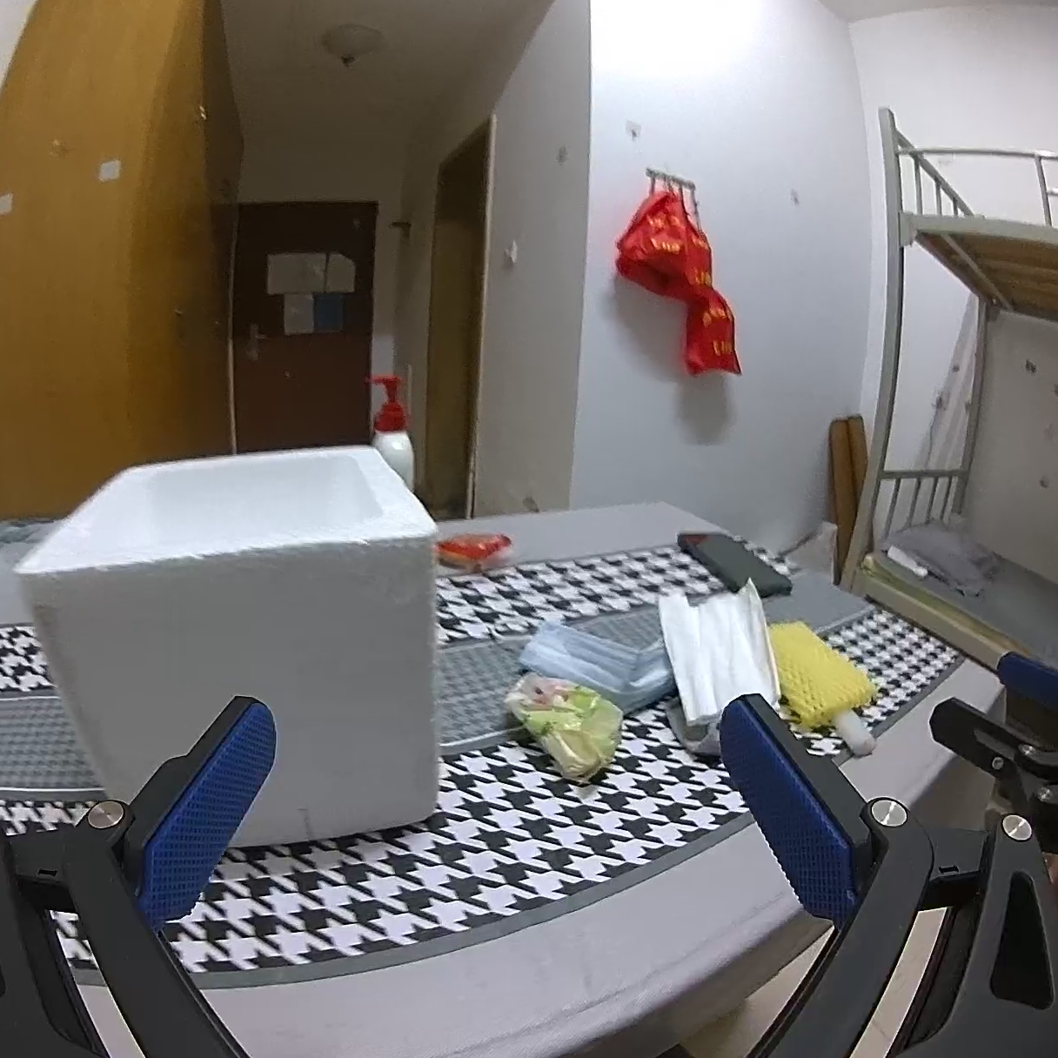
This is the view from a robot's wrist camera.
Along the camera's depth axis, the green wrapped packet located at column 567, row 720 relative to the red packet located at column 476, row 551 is closer.
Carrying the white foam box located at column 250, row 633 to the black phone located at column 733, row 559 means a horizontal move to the right in the frame.
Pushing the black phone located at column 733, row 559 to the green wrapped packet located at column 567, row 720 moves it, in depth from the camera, closer
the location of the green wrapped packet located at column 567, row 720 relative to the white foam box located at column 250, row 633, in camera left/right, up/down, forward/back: 14 cm to the right, 7 cm down and 11 cm forward
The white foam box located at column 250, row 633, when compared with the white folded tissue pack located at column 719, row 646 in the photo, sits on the left.
